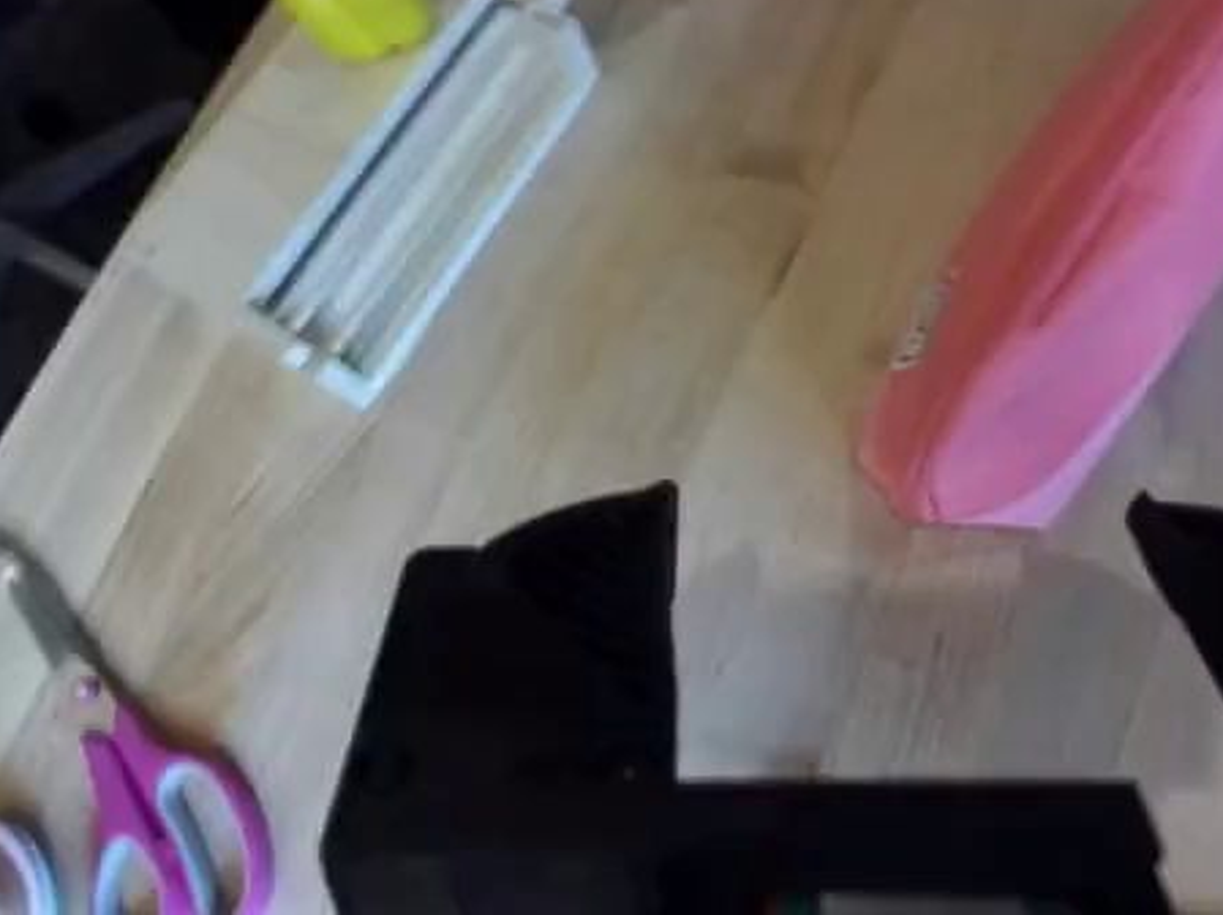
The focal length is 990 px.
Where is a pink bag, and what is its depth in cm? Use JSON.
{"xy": [1109, 230], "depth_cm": 29.0}
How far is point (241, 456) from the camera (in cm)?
43.3
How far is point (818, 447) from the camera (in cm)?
38.0
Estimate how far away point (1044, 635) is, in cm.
35.1
